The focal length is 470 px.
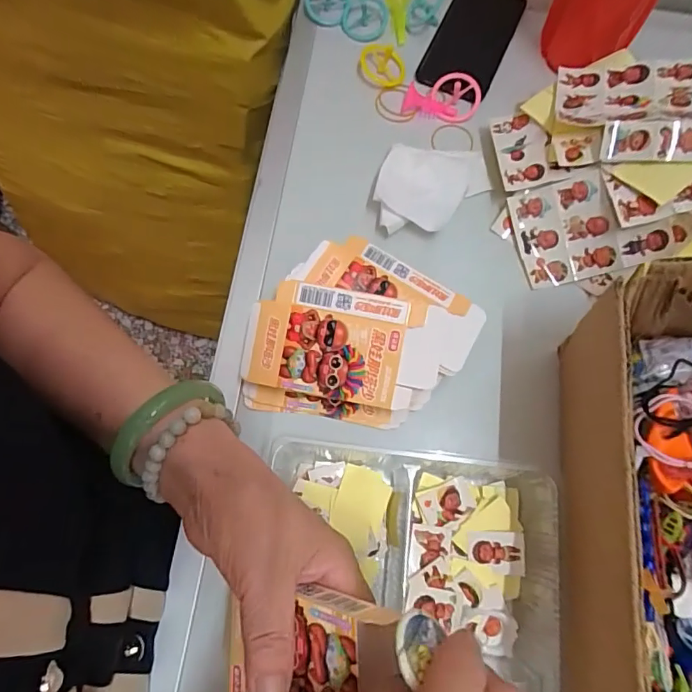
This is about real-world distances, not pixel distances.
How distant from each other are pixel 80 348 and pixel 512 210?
1.236 feet

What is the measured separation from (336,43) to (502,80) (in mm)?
181

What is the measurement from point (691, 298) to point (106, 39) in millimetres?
598

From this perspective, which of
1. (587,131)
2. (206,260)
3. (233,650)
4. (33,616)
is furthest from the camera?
(206,260)

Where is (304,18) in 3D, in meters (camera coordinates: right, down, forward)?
(-0.046, -0.366, 0.528)

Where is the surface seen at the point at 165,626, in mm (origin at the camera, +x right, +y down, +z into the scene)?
(-131, 203, 342)

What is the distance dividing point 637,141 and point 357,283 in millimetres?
259

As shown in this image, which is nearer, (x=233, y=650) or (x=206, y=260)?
(x=233, y=650)

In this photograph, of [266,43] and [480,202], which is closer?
[480,202]

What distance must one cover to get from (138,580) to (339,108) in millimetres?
452

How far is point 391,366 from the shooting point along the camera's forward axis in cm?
36.0

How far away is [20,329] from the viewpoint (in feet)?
0.943

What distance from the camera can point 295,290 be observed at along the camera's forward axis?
36.5cm

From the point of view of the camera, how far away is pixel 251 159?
62.3 centimetres

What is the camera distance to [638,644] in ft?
0.749

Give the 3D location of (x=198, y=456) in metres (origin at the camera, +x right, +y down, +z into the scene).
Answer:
(-0.078, 0.058, 0.249)

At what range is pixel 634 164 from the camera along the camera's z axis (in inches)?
15.55

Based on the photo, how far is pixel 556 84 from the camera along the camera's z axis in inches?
17.56

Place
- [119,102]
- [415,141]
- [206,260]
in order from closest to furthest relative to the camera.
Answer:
[415,141] < [119,102] < [206,260]

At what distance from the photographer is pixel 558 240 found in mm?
431

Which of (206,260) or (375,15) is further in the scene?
(206,260)

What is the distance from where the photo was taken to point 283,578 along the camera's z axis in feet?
0.727

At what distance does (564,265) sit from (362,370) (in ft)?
0.722
